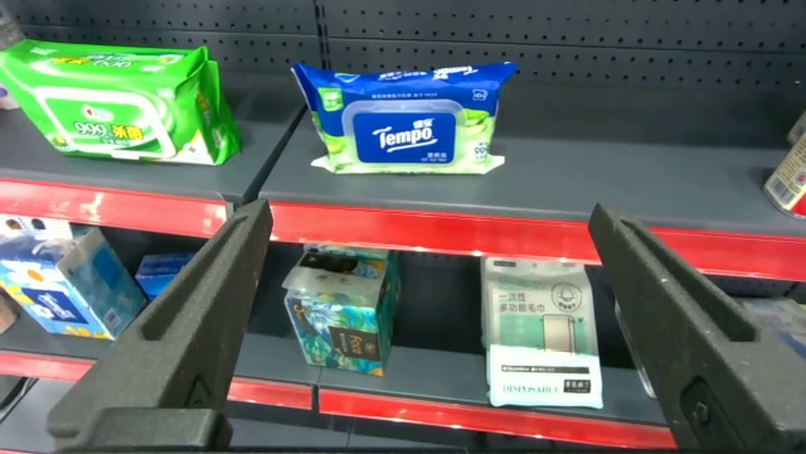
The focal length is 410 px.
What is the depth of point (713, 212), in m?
0.381
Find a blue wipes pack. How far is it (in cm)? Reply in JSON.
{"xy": [404, 121], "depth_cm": 39.0}
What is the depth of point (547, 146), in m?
0.474
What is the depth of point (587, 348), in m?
0.659
